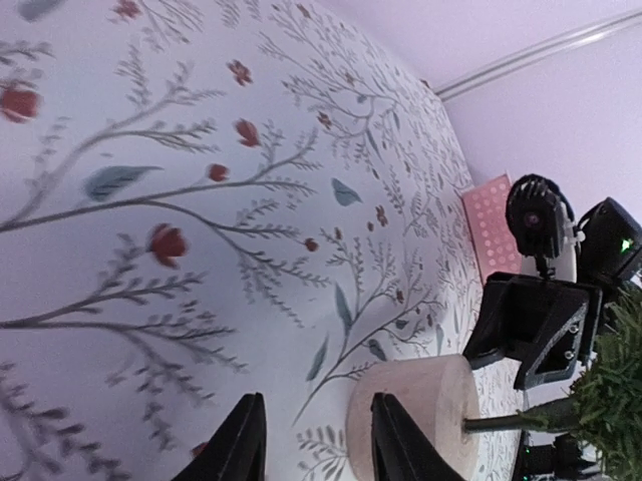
Prompt: From this vantage point, how far off is point x=147, y=124? Reply in plain English.
Response: Judging by eye, point x=147, y=124 is 11.6 cm from the camera.

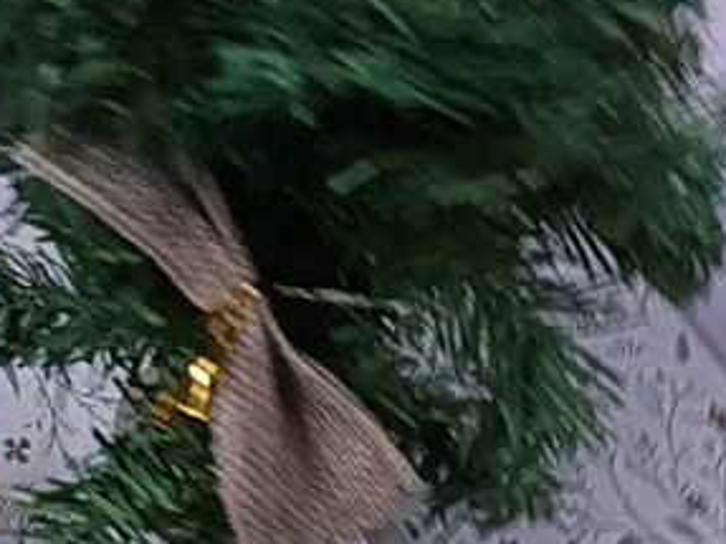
Prompt: From this vantage point, how far off is point x=292, y=266? Reply in plain English.
Response: Judging by eye, point x=292, y=266 is 16.8 cm from the camera.

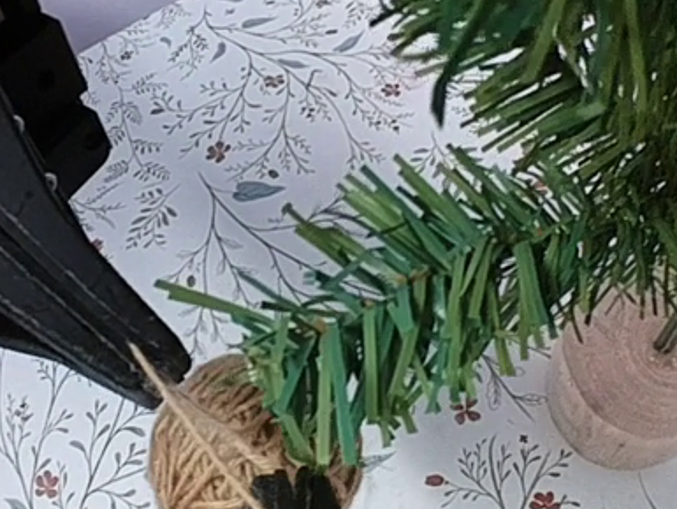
Prompt: From this vantage point, how far off is point x=80, y=166? Reply in plain English.
Response: Judging by eye, point x=80, y=166 is 15.8 cm from the camera.

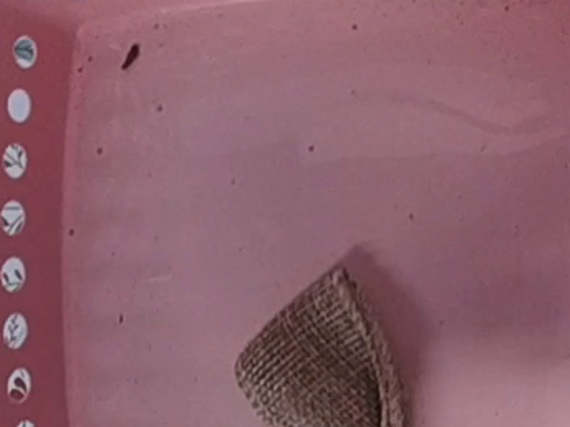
Prompt: From this vantage point, how far off is point x=327, y=340? Reply in plain English.
Response: Judging by eye, point x=327, y=340 is 12.6 cm from the camera.

